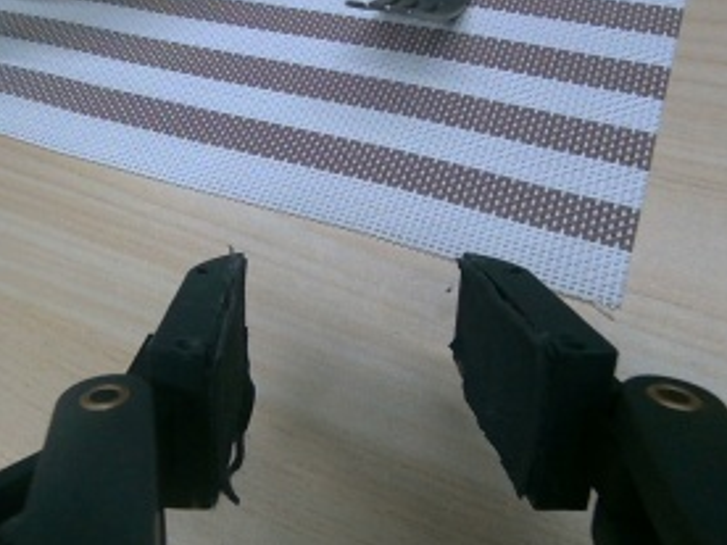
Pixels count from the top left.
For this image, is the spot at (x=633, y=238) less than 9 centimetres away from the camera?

No.

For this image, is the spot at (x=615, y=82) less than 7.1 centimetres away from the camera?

No.

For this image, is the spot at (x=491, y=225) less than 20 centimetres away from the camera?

Yes.

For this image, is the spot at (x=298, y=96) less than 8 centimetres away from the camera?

No.

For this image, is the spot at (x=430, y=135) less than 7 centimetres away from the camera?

No.

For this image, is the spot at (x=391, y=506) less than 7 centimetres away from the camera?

No.

